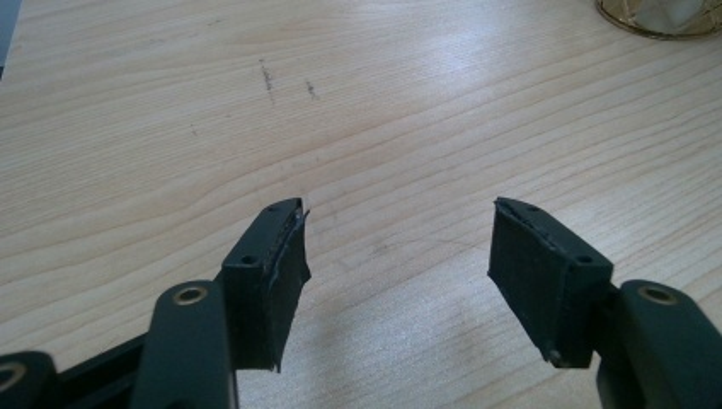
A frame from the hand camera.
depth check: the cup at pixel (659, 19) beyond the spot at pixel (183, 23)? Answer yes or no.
no
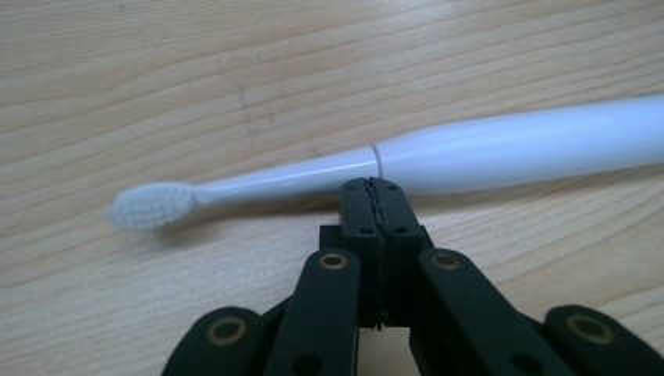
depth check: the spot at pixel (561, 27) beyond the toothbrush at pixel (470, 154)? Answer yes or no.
yes
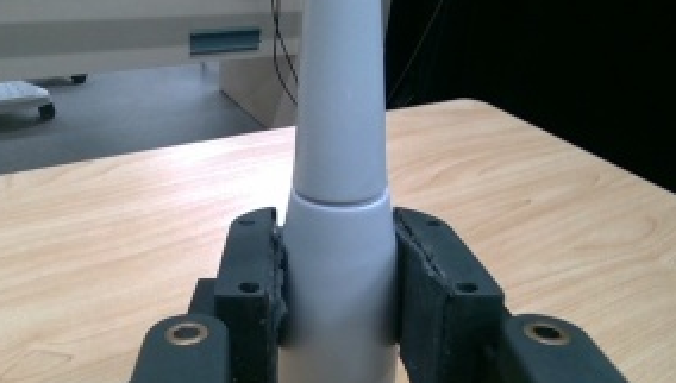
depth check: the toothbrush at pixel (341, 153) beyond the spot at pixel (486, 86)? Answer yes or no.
no
